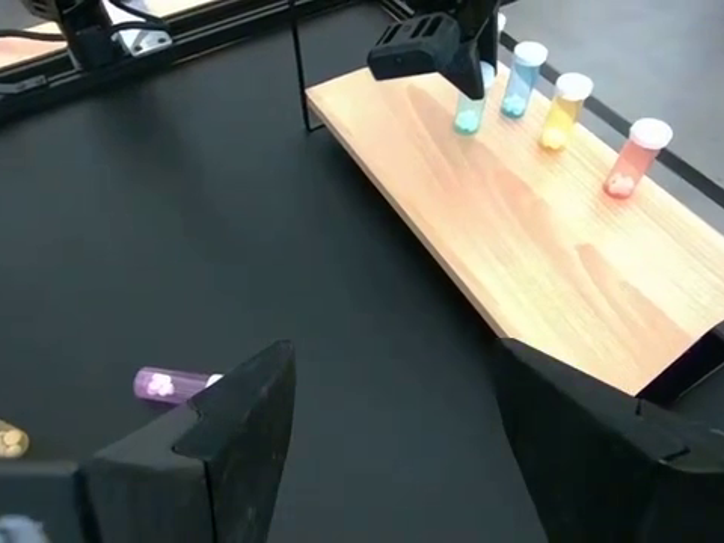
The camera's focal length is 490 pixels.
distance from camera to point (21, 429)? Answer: 34.3 centimeters
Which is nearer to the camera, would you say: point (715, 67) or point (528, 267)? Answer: point (528, 267)
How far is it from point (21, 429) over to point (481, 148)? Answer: 43.1 centimeters
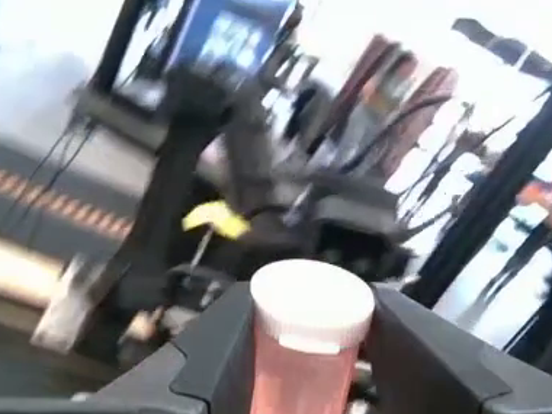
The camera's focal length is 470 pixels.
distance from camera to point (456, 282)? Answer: 64.6 centimeters
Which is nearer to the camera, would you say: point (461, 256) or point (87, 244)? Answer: point (461, 256)
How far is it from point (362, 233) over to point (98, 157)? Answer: 288.4 centimeters
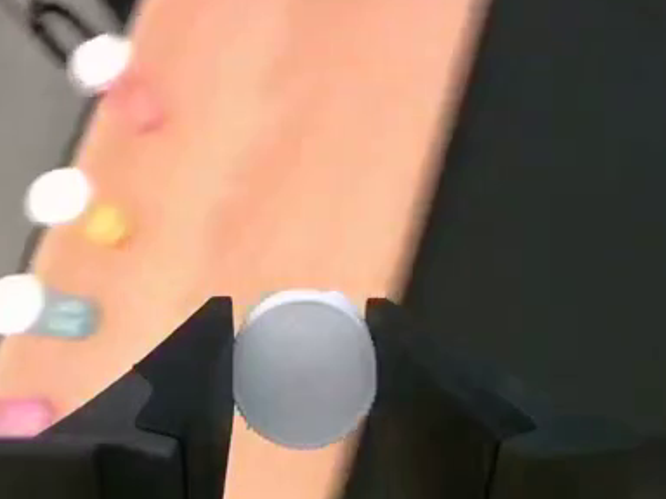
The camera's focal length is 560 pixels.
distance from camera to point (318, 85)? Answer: 31.4 centimeters
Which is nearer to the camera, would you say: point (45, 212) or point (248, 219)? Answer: point (45, 212)
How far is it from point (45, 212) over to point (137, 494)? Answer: 22.7 centimeters
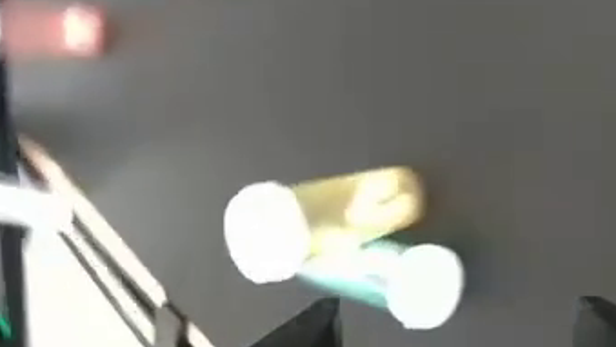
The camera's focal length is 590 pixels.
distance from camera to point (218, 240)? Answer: 31.6 centimeters
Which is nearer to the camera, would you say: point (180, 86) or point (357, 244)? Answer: point (357, 244)
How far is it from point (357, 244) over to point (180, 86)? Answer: 16.2 centimeters
